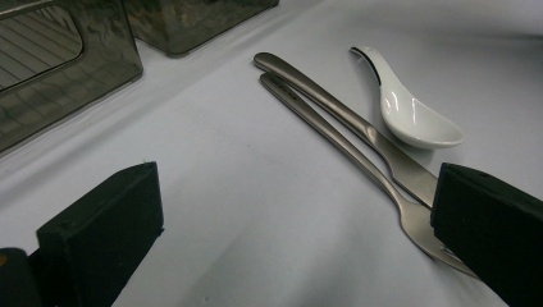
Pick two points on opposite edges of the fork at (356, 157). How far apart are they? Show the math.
Physical size ≈ 15.4 cm
Edges: (284, 82), (467, 275)
Apparent size = √((467 - 284)² + (275 - 82)²) = 266 px
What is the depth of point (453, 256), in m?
0.125
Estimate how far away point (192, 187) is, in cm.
14.3
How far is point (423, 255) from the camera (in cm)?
12.9
